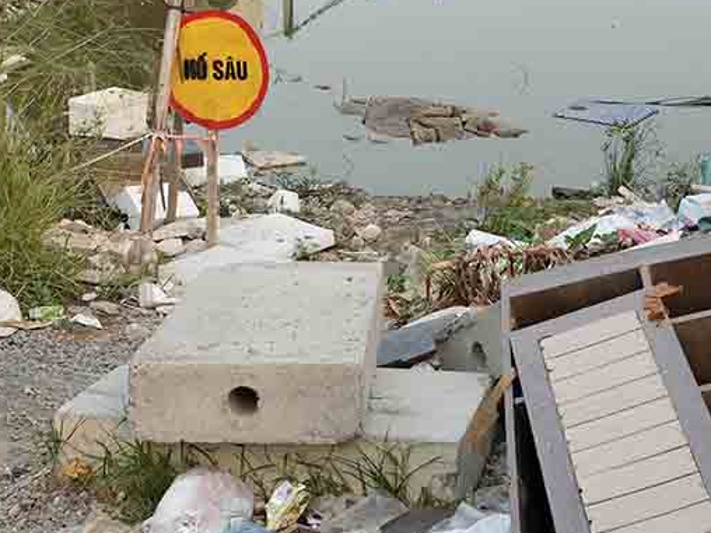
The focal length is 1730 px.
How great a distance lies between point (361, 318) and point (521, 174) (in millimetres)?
5484

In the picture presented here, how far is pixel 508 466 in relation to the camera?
4.32 m

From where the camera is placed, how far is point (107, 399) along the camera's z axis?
551 centimetres

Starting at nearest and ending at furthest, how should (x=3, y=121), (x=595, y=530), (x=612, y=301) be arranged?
(x=595, y=530) < (x=612, y=301) < (x=3, y=121)

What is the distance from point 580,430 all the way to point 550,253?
2.71m

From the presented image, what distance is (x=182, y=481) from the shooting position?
5.06 metres

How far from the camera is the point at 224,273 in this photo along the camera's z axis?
5835 mm

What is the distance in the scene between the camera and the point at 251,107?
299 inches

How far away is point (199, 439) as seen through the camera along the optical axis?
16.7 ft

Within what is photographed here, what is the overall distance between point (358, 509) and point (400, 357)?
4.20 ft

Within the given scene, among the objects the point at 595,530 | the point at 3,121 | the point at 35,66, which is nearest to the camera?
the point at 595,530

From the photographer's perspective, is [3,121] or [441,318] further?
[3,121]

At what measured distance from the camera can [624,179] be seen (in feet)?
34.1

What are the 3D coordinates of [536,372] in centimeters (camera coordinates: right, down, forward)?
(47, 28, 450)

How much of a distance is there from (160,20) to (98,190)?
7.98m

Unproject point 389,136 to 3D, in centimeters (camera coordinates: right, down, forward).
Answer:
(25, -94, 1256)

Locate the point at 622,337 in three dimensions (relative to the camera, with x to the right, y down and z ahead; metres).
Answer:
(0.69, 0.19, 4.49)

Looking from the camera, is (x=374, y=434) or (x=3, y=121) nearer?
(x=374, y=434)

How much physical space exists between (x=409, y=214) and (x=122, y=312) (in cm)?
257

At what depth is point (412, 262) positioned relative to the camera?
8.29 metres

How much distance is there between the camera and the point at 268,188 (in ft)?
32.2

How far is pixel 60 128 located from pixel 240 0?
9.92 m

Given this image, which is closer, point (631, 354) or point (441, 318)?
point (631, 354)
